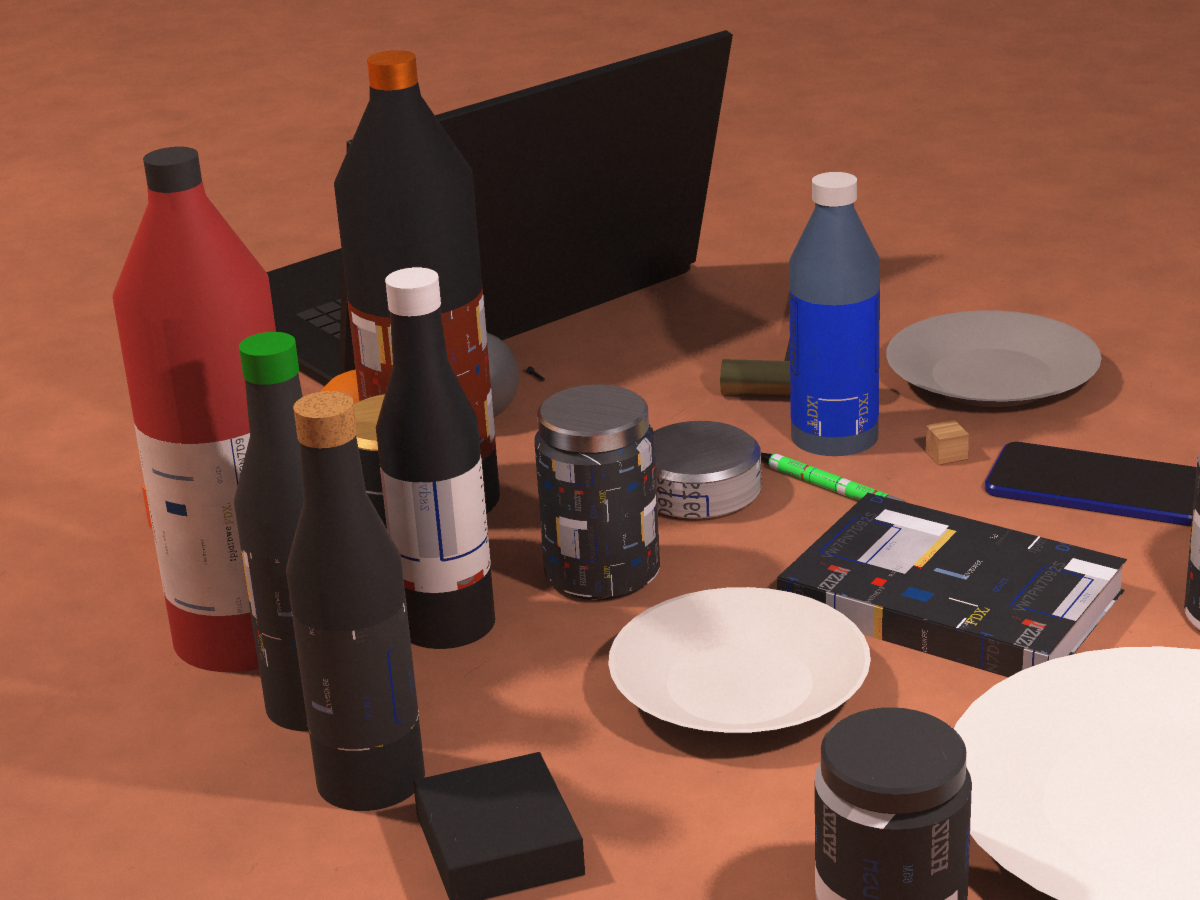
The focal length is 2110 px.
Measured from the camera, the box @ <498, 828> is 42.6 inches away.
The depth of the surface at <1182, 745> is 45.2 inches.
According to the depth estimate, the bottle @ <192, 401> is 46.6 inches from the camera.
